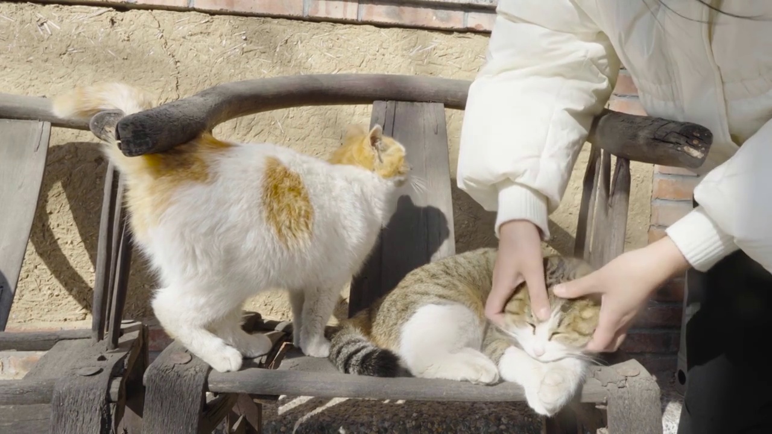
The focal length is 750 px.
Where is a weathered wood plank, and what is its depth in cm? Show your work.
Position in the image: (366, 386)
Edges: (211, 377), (604, 395)
Apparent size = sqrt((604 - 211)^2 + (395 - 377)^2) = 393 px
Physical size ≈ 51.3 cm
Depth = focal length * physical size / apparent size = 750 * 51.3 / 393 = 97.9 cm
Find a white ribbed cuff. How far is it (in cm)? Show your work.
Position in the image: (701, 239)
Edges: (675, 222), (724, 257)
Apparent size = sqrt((724 - 675)^2 + (257 - 222)^2) = 60 px
Physical size ≈ 7.0 cm
Depth = focal length * physical size / apparent size = 750 * 7.0 / 60 = 87.5 cm
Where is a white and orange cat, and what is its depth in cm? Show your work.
Position in the image: (248, 225)
Edges: (53, 110), (368, 252)
Apparent size = sqrt((368 - 53)^2 + (252 - 110)^2) = 346 px
Physical size ≈ 49.0 cm
Depth = focal length * physical size / apparent size = 750 * 49.0 / 346 = 106.2 cm
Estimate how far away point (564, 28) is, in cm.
104.2
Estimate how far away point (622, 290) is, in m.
0.906
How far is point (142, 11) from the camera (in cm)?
145.0
